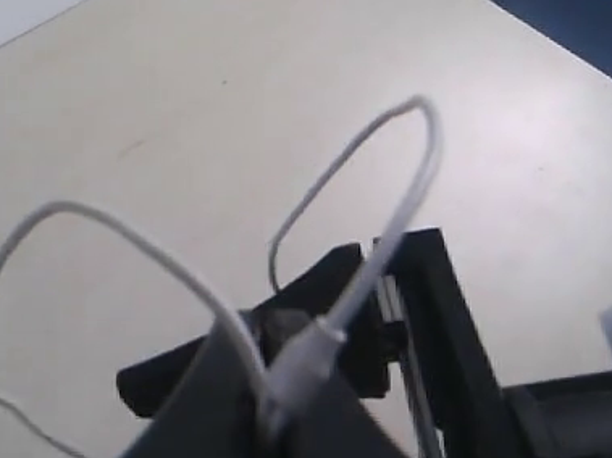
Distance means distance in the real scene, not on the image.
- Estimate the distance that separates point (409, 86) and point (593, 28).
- 30.6 inches
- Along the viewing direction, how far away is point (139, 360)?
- 20.3 inches
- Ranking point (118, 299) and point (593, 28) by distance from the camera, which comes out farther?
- Point (593, 28)
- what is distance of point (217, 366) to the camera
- 3.8 inches
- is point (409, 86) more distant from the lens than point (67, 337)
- Yep
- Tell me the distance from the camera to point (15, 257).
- 20.7 inches
